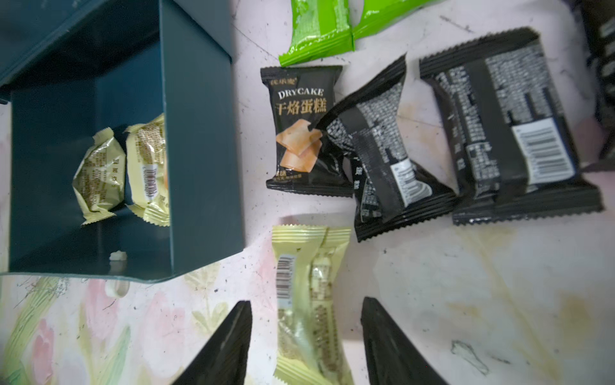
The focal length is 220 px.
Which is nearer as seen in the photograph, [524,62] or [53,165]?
[524,62]

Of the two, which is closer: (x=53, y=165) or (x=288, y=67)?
(x=288, y=67)

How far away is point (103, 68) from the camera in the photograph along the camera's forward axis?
9.26 inches

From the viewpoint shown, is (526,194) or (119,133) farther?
(119,133)

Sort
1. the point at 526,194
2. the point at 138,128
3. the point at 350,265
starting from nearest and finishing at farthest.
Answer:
the point at 526,194 < the point at 350,265 < the point at 138,128

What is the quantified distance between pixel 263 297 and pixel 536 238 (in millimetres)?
159

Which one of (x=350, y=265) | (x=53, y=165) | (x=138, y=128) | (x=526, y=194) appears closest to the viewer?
(x=526, y=194)

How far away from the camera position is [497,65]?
104 millimetres

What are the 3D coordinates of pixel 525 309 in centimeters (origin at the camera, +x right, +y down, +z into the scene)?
(10.7, 5.4, 10.4)

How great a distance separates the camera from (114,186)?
0.685ft

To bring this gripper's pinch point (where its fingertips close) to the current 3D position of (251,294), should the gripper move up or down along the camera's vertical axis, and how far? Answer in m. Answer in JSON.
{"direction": "down", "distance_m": 0.022}

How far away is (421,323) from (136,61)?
0.324m

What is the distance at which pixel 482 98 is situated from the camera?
0.104 meters

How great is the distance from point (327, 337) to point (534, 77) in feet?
0.481

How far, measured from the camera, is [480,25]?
0.391 feet

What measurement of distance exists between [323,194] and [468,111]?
8.4 centimetres

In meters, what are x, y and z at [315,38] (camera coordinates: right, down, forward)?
(0.007, -0.088, 0.135)

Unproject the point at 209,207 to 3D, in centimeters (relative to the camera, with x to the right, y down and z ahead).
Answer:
(-5.9, 1.0, 13.4)

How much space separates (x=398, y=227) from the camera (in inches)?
4.47

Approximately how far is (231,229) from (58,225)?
0.599ft

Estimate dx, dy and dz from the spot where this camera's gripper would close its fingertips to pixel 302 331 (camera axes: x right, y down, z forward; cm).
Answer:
(-0.1, 1.0, 0.3)

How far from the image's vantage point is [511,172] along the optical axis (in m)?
0.095

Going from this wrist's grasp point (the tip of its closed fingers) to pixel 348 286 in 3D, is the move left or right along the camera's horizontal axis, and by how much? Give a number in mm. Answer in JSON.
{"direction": "right", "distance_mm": 27}

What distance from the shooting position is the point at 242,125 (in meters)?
0.172

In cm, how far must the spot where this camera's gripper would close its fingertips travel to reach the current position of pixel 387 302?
5.8

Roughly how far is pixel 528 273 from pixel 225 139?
0.189 metres

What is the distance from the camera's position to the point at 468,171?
104mm
